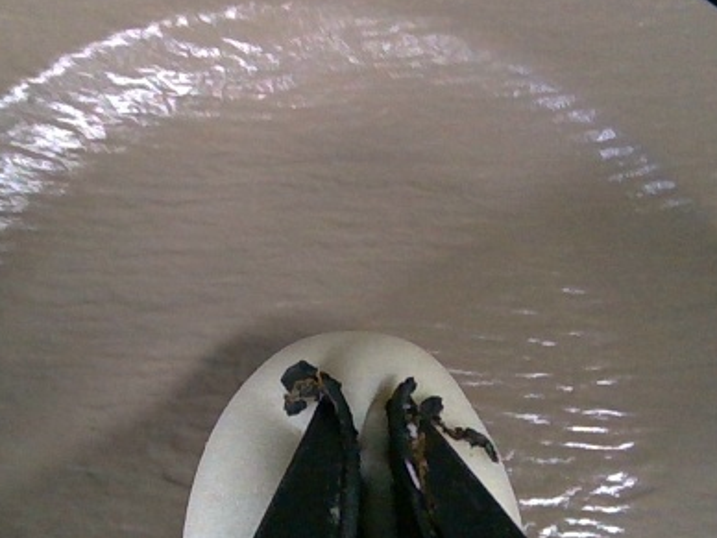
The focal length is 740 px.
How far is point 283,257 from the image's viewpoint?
0.468 feet

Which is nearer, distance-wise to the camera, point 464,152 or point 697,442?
point 697,442

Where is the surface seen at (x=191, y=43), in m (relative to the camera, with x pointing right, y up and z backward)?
(-0.035, 0.046, -0.149)

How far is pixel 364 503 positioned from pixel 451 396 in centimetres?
2.6

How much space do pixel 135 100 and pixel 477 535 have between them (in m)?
0.110

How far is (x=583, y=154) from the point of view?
0.499 feet

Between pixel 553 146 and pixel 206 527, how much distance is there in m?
0.101

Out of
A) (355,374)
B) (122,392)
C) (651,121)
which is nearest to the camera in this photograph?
(355,374)

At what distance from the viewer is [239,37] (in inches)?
5.99

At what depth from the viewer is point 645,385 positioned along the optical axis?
0.136 m

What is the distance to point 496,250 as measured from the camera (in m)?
0.148

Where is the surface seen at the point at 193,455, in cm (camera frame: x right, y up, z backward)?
(-2.8, -3.2, -12.4)

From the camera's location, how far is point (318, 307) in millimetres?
140

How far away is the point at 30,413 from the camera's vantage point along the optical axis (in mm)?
123

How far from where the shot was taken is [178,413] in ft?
0.418

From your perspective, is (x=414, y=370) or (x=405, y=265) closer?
(x=414, y=370)

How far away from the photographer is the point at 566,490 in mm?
130

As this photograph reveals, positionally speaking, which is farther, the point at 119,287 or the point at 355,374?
the point at 119,287

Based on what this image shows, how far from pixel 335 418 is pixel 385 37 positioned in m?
0.096

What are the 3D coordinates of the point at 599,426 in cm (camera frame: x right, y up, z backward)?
(4.2, -2.8, -13.4)

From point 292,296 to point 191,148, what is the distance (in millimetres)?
37

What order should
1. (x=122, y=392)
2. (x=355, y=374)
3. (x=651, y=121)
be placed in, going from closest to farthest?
(x=355, y=374), (x=122, y=392), (x=651, y=121)

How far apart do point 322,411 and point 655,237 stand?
0.085m
